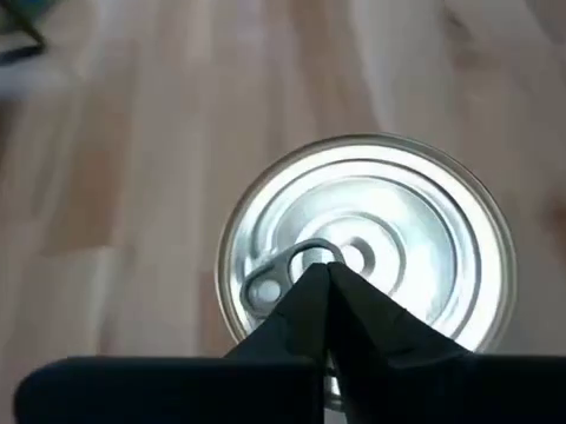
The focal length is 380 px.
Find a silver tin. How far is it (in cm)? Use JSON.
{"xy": [370, 192], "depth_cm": 16.5}
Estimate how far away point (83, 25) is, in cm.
25.9
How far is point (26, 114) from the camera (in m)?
0.227
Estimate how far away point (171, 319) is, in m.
0.155
